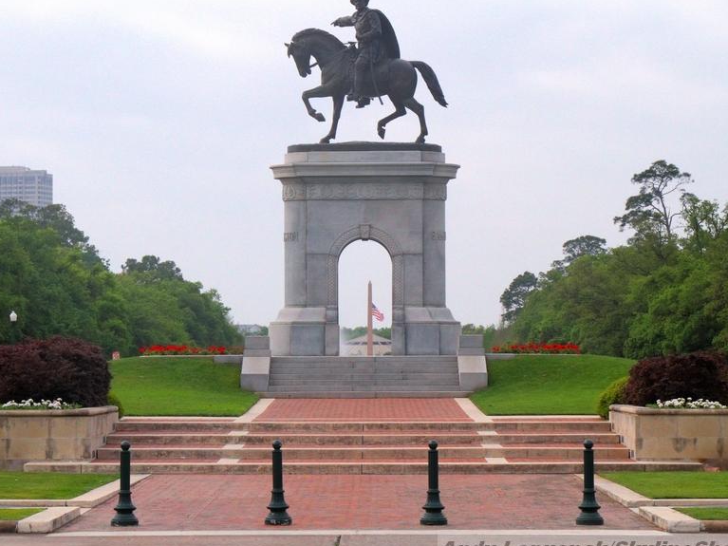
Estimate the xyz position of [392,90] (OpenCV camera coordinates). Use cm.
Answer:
(95, -610, 4782)

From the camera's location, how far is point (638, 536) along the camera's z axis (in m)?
18.1

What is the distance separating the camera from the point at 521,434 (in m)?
29.0

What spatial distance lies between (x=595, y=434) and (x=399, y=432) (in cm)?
396

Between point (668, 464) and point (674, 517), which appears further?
point (668, 464)

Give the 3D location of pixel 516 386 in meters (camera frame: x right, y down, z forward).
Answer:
(4.44, 3.31, 41.56)

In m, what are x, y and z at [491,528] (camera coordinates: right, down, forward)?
(1.68, 3.37, 18.91)

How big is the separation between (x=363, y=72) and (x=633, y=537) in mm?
31215

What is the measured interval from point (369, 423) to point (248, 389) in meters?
12.6

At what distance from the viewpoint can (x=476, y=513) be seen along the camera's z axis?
2051 centimetres

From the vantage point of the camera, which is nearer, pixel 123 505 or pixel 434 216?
pixel 123 505

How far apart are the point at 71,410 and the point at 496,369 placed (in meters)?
19.7

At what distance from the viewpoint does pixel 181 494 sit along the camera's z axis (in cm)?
2295

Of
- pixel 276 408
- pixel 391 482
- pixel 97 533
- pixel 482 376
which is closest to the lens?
pixel 97 533

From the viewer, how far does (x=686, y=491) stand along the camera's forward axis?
22125mm

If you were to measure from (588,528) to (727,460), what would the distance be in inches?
338

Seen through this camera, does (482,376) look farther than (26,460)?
Yes

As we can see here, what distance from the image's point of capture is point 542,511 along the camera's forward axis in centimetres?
2071

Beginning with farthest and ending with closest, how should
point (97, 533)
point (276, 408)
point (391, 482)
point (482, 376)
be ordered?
point (482, 376)
point (276, 408)
point (391, 482)
point (97, 533)

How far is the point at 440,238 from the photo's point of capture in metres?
47.3

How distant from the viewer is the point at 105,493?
73.8ft

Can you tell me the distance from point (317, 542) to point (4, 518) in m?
4.32

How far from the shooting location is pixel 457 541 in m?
17.7
